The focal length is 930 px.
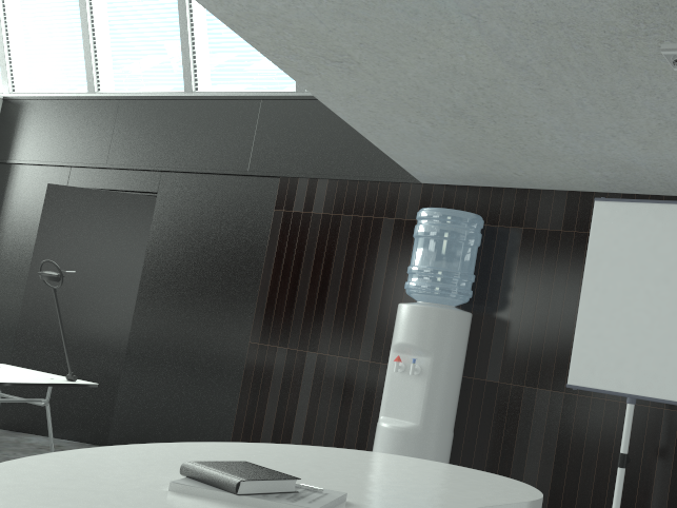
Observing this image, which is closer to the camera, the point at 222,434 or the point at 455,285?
the point at 455,285

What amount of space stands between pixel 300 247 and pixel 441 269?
4.38 feet

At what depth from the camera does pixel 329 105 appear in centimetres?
472

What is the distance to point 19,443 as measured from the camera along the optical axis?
21.2ft

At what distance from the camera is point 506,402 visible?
5.11 meters

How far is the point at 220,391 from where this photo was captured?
6.21 meters

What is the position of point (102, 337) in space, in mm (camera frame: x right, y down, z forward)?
(-1679, 598, 6846)

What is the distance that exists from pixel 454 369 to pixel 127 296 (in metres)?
2.86

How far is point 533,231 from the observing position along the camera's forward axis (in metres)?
5.17

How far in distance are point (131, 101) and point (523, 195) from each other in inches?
129

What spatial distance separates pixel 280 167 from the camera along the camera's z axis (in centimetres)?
622

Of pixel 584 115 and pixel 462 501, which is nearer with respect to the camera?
pixel 462 501

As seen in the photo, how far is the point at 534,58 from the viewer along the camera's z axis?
3648 mm

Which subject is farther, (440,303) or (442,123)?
(440,303)

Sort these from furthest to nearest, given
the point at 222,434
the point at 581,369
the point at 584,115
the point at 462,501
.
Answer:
the point at 222,434 → the point at 581,369 → the point at 584,115 → the point at 462,501

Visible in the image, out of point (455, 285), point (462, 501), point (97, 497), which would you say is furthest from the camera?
point (455, 285)

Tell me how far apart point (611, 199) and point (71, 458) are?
3.25 metres

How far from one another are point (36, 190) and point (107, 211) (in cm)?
90

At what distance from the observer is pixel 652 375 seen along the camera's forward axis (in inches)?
169

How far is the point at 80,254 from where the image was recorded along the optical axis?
6.95 meters

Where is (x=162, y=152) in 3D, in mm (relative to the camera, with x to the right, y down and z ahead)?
(-1255, -729, 6824)

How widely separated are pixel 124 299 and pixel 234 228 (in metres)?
1.08

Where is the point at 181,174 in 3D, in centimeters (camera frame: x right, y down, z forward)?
(-110, -56, 671)
